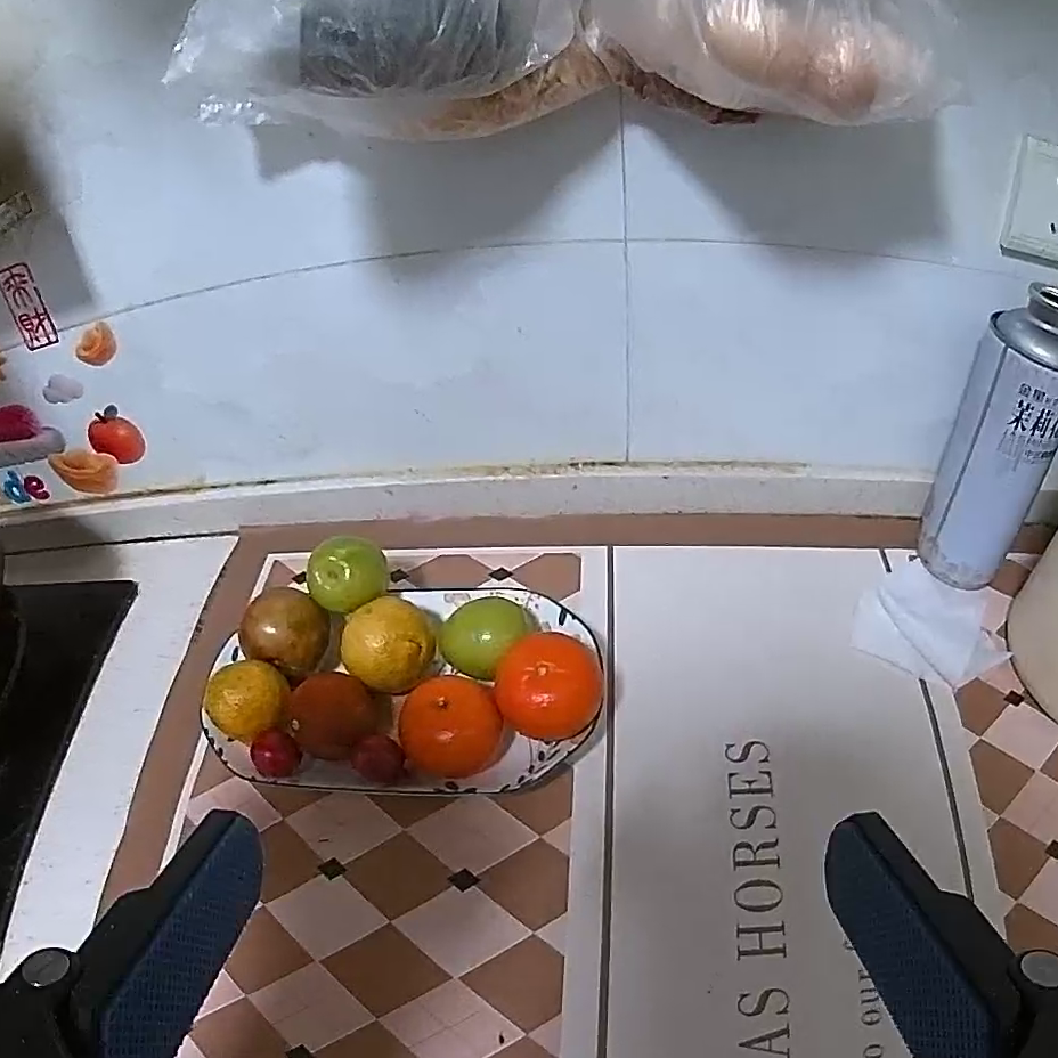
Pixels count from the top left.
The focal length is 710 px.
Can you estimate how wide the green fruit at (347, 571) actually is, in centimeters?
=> 5.7 cm
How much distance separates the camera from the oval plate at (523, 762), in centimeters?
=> 43.0 cm
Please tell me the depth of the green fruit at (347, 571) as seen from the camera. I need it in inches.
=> 17.9 in
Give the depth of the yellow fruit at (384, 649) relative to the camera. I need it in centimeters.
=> 43.7 cm
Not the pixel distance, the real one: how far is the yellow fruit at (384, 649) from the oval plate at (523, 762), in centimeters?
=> 11.2 cm
